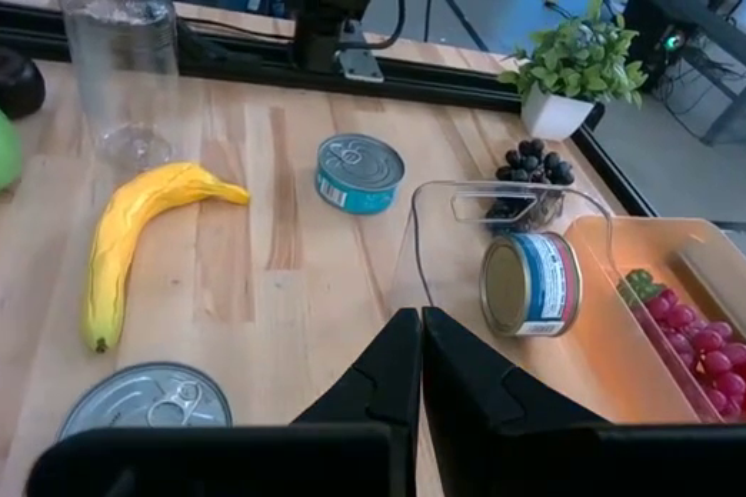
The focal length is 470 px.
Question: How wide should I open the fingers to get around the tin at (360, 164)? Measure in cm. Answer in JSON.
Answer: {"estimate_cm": 8.3}

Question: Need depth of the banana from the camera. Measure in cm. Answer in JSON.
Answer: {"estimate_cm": 37.4}

